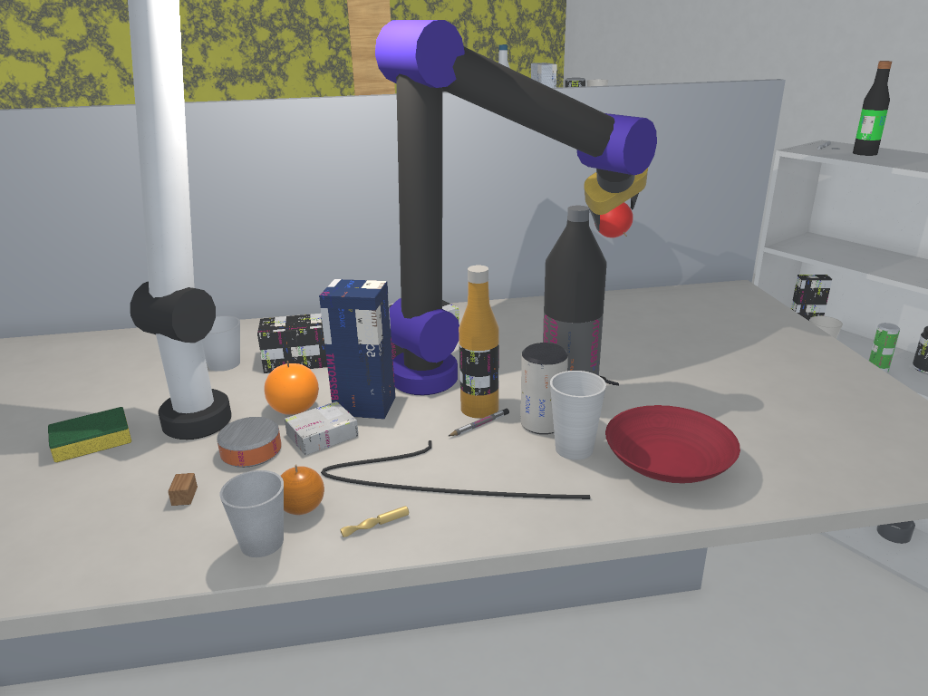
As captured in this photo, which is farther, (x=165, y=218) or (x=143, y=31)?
(x=165, y=218)

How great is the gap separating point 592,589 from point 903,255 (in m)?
1.28

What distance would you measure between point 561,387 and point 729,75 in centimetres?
374.1

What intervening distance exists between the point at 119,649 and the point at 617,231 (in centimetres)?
156.7

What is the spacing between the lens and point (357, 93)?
2242 millimetres

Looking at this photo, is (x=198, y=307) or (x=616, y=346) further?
(x=616, y=346)

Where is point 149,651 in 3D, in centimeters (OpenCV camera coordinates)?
(-79.4, 76.4, 178.4)

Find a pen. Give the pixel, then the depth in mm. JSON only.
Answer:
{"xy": [479, 422], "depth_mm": 1058}

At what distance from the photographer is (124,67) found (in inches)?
134.22

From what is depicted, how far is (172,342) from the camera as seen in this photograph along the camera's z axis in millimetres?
996

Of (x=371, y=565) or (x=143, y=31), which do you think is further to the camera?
(x=143, y=31)

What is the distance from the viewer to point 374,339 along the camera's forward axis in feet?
3.37

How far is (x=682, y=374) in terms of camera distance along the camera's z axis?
47.09 inches

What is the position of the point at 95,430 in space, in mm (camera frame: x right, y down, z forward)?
(-529, 119, 1017)

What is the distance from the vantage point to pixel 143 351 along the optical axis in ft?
4.34

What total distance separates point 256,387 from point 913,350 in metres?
1.86

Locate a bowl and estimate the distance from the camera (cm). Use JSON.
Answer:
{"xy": [672, 443], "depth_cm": 100.4}

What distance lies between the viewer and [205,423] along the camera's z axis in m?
1.04

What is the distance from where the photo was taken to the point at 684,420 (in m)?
1.02
